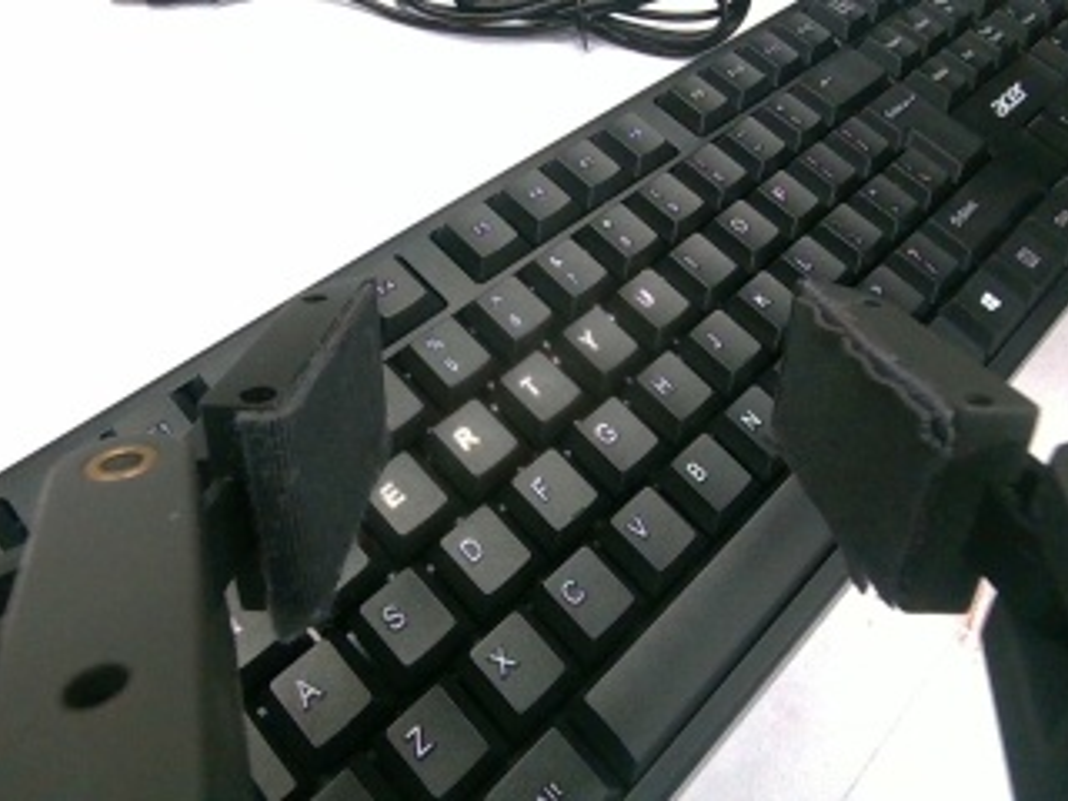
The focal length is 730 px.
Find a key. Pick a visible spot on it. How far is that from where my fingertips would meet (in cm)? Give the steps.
Where the fingertips would meet: at (566, 369), depth ~ 10.8 cm
Key: at (515, 672), depth ~ 12.9 cm
Forward = object depth - fingertip depth = 12.9 - 10.8 = 2.1 cm
Right of the fingertips ~ -0.8 cm
Down from the fingertips ~ 5.3 cm
Straight-line distance = sqrt(forward**2 + right**2 + down**2) = sqrt(2.1**2 + (-0.8)**2 + 5.3**2) = 5.8 cm
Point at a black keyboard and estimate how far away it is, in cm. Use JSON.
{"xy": [889, 148], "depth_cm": 21.1}
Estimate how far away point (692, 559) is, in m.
0.148
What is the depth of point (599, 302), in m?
0.175
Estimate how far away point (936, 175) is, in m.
0.208
